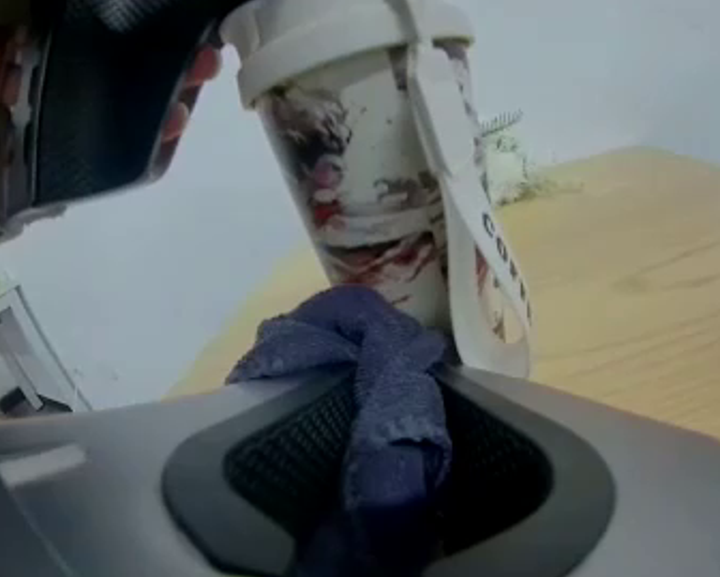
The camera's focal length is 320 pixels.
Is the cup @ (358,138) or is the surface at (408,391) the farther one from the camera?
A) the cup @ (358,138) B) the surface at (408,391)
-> B)
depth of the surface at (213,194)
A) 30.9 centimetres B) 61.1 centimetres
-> B)
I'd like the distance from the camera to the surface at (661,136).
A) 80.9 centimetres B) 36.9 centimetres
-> B)
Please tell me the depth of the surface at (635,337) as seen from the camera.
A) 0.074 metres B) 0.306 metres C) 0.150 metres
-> C)
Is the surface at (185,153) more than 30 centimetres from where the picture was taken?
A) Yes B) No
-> A)
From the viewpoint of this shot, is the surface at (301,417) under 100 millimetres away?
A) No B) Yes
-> B)
